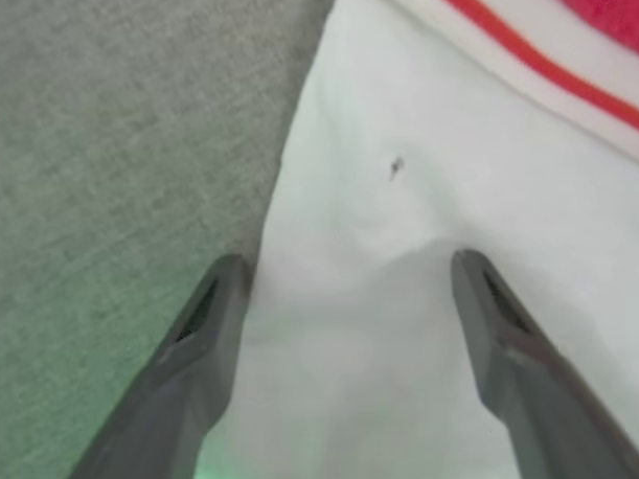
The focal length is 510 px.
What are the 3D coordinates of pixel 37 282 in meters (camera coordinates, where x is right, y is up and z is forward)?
(-0.070, -0.011, 0.135)

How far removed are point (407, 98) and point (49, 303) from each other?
101 mm

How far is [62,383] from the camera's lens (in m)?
0.136

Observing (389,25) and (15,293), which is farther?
(15,293)

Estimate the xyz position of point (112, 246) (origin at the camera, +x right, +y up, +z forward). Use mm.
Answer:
(-52, -2, 134)

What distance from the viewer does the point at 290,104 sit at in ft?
0.432

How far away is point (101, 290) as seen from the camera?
13.4 centimetres

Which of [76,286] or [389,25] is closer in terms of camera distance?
[389,25]

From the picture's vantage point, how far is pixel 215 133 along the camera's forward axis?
5.21 inches

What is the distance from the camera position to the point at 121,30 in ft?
0.433

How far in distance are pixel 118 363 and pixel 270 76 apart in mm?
81

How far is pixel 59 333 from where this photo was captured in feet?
0.443

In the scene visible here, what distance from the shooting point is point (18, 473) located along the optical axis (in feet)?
0.449

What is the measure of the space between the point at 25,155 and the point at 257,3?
0.230ft

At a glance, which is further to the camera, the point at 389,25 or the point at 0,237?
the point at 0,237

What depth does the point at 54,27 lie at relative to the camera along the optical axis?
5.22 inches

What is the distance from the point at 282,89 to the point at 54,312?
0.261 ft
